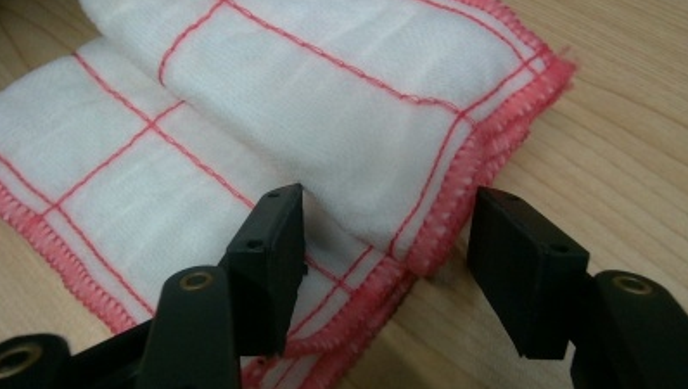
Going straight from the surface at <144, 270> to the surface at <522, 82> covers 4.6 in.
Seen from the camera, the surface at <144, 270> lies at a depth of 4.2 in.
Relative to the camera, the surface at <522, 82> sits at a depth of 3.8 in.
Of the surface at <310, 75> and the surface at <191, 128>, the more distant from the viewpoint is the surface at <191, 128>.
The distance between the camera and the surface at <208, 57> comes out to 4.2 in.
The distance from the surface at <191, 128> to the surface at <657, 28> is 7.3 in.
The distance between the camera and the surface at <657, 28> comes out to 5.9 in.
A straight line from the surface at <310, 75> to the surface at <426, 123> would be 1.3 in long.
